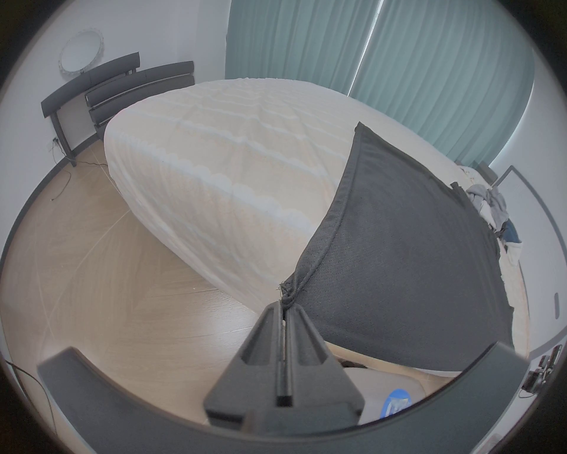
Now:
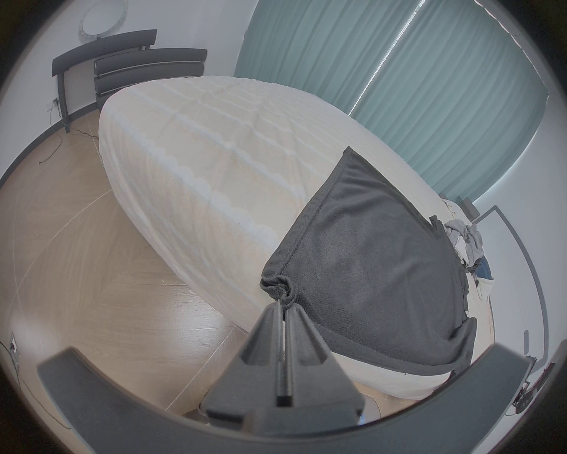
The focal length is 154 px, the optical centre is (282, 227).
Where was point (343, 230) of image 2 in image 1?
[372, 204]
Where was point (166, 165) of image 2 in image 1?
[181, 169]
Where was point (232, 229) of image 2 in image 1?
[260, 218]
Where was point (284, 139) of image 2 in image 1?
[292, 126]
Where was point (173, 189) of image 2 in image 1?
[193, 190]
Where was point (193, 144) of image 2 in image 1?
[204, 144]
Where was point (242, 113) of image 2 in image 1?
[244, 109]
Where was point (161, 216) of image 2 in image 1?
[183, 221]
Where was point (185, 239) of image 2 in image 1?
[212, 239]
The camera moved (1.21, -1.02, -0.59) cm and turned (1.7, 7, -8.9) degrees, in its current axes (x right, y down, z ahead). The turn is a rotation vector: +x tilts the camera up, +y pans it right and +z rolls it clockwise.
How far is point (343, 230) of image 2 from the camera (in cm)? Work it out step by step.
Match in image 1: (372, 204)
Lens distortion: too large to triangulate
Depth by eye ≈ 17.9 cm
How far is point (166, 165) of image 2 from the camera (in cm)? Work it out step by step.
Match in image 1: (181, 169)
Lens distortion: too large to triangulate
Depth by eye ≈ 14.7 cm
